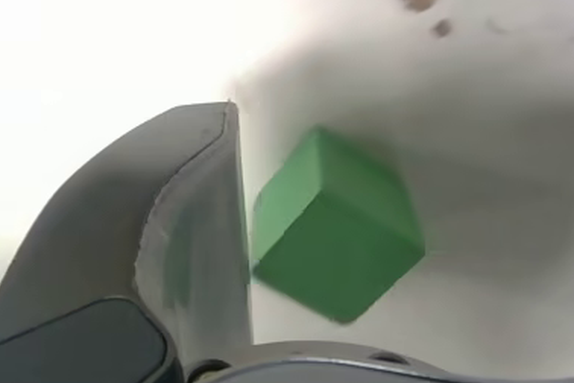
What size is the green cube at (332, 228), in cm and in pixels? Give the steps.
Real size ≈ 5.5 cm
Edges: (265, 187), (403, 273)
Size in the image = √((403 - 265)² + (273 - 187)²) = 163 px
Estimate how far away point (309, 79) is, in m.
0.19
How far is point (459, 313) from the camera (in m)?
0.24
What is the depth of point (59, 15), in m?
0.19
